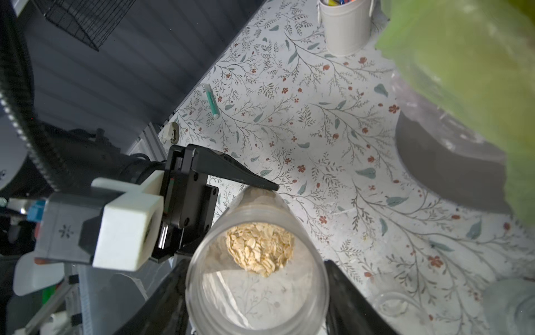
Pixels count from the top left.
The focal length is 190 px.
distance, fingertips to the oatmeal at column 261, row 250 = 46 mm
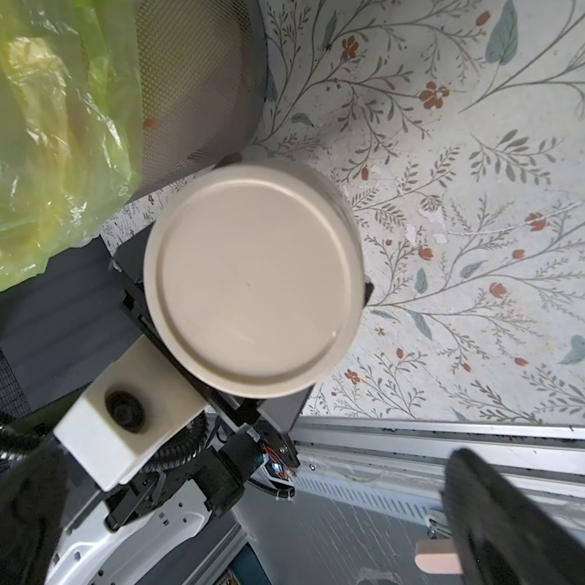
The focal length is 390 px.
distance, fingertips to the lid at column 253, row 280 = 57 mm
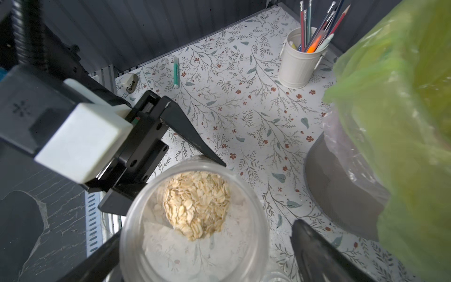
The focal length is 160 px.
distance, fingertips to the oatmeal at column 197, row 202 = 36 mm
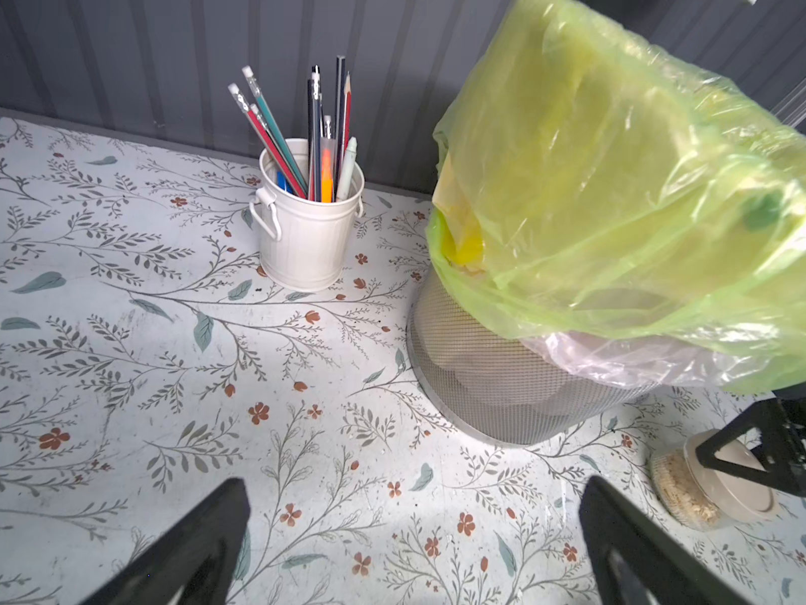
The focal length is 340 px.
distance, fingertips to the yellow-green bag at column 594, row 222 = 123 mm
